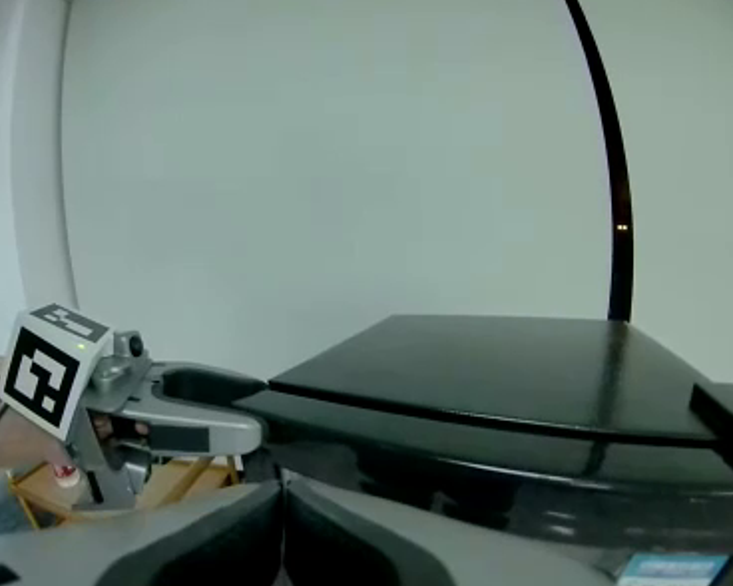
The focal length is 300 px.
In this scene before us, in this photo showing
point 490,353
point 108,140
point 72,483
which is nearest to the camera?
point 490,353

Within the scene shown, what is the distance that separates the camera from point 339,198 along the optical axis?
29.96 inches

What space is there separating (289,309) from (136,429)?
0.643 m

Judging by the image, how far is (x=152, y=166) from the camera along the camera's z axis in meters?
0.732

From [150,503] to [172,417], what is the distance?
643 millimetres

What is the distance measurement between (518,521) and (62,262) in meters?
1.305

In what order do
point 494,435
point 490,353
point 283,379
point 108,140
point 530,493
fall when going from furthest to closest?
point 108,140
point 490,353
point 283,379
point 494,435
point 530,493

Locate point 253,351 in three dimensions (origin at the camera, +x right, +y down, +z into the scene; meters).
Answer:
(-0.316, 0.166, 0.800)

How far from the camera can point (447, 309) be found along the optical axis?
2.634 feet

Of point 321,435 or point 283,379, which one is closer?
point 321,435

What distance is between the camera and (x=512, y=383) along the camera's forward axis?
20.7 centimetres

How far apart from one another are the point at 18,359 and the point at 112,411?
79 millimetres

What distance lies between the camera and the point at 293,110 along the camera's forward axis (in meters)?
0.731

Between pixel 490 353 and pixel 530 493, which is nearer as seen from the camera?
pixel 530 493

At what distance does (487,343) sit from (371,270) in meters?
0.500

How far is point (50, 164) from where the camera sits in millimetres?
677

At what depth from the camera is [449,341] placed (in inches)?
12.84

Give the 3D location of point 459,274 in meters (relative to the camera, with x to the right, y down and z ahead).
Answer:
(0.237, -0.050, 0.792)

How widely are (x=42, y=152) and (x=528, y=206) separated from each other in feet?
5.083

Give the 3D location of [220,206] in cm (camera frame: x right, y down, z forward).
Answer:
(-38.9, -25.0, 75.3)

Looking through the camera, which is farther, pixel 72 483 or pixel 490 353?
pixel 72 483

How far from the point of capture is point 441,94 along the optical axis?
29.01 inches

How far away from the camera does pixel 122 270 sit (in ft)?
2.510
